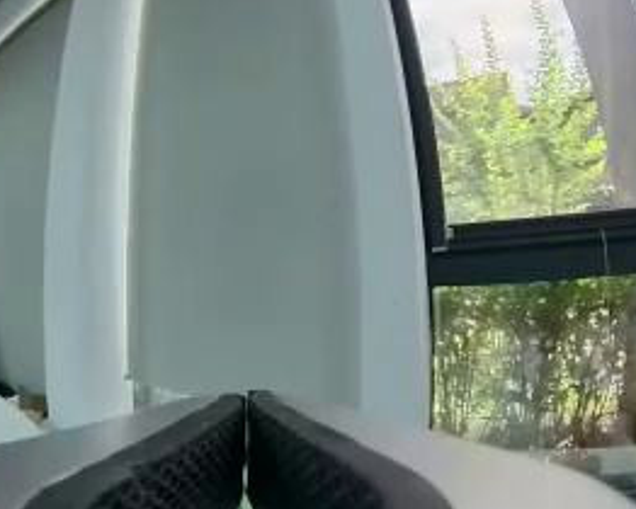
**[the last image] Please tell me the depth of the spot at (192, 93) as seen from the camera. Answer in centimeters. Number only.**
101

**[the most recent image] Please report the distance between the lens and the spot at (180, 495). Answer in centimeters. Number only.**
8

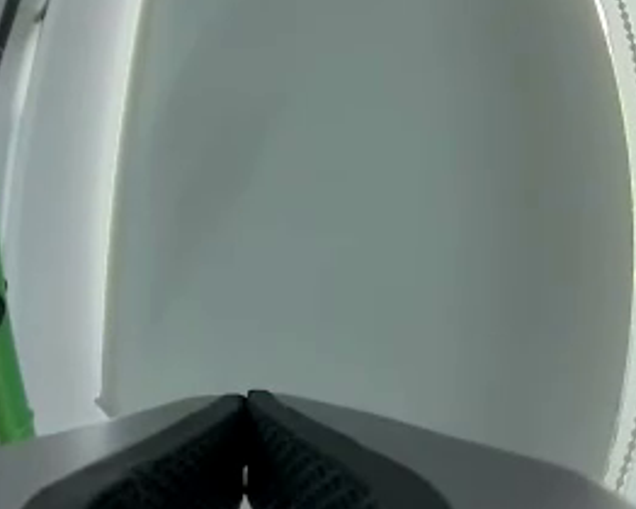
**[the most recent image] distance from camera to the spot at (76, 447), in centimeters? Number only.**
7

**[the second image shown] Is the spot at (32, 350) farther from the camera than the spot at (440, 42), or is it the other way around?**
spot at (32, 350)

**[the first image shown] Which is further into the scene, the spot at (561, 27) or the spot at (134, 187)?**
spot at (134, 187)

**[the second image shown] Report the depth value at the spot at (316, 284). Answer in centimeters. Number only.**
34

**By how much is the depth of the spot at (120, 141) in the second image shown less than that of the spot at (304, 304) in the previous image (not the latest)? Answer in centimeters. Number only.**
24

